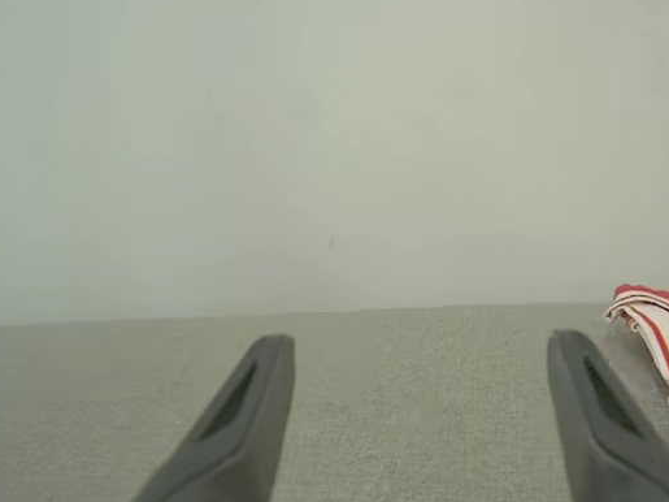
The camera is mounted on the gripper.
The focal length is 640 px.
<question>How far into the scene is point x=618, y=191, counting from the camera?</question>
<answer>58 cm.</answer>
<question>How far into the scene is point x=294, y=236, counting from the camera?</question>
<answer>68 cm.</answer>
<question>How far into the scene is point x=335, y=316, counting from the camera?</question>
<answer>47 cm.</answer>
